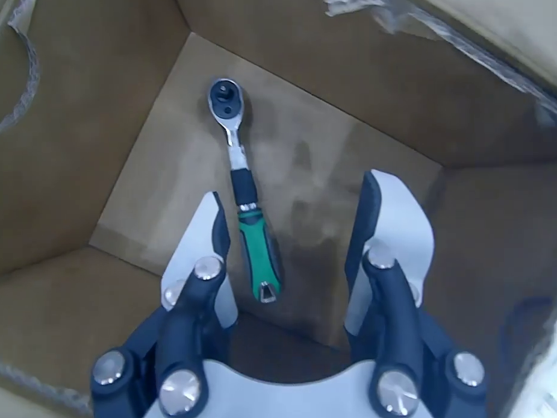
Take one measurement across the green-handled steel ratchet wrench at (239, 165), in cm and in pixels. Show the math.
True span ≈ 19.9 cm
Edges: (221, 79), (270, 302)
Span in pixels = √((270 − 221)² + (302 − 79)²) = 228 px
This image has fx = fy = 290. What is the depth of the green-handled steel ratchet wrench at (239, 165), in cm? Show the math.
Depth = focal length × true span ÷ span in pixels = 290 × 19.9 ÷ 228 = 25.3 cm
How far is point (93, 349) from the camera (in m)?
0.15
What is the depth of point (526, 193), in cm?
19.5
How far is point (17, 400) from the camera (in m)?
0.11
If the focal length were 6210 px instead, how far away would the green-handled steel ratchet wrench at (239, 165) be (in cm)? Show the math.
Depth = focal length × true span ÷ span in pixels = 6210 × 19.9 ÷ 228 = 542.0 cm
